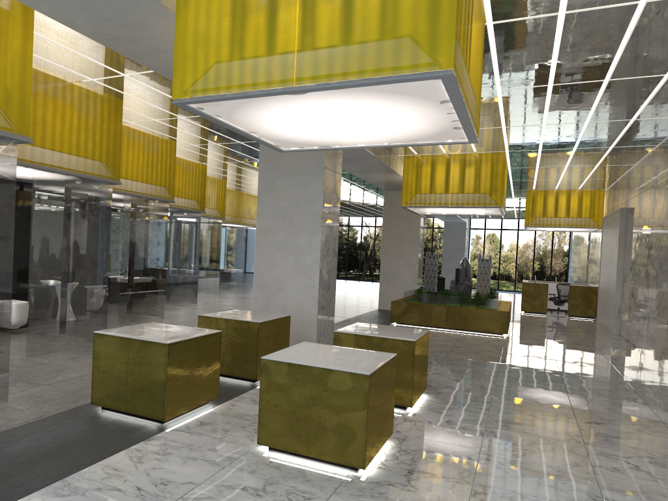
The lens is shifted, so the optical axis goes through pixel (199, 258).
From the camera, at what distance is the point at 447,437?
7.60 metres

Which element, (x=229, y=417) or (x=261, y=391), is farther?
(x=229, y=417)

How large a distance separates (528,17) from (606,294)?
62.4 ft

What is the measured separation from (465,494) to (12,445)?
5.03 metres

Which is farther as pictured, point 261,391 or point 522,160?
point 522,160

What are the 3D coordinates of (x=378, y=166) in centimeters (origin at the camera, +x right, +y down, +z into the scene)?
(593, -305, 1838)

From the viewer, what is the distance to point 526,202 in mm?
26684

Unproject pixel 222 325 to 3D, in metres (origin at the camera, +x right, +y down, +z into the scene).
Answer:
(0.44, 1.23, 10.32)

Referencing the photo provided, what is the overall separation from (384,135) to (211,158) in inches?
559

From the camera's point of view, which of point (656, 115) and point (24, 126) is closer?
point (24, 126)

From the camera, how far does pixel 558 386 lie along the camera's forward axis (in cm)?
1109

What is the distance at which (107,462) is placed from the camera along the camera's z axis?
619 cm

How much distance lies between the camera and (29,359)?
1127 centimetres

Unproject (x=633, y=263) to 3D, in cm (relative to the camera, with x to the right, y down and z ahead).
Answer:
(1425, 14, 1827)

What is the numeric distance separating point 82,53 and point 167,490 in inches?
313

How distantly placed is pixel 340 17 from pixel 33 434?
5965 mm

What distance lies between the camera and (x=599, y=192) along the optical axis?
25259mm

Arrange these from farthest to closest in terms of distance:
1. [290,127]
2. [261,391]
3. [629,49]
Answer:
[629,49]
[290,127]
[261,391]

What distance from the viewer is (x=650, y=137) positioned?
14.8m

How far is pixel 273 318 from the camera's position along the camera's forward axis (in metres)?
10.5

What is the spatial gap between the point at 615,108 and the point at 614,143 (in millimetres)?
4555

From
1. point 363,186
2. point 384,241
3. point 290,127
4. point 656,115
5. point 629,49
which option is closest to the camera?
point 290,127

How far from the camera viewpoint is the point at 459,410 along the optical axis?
898 centimetres
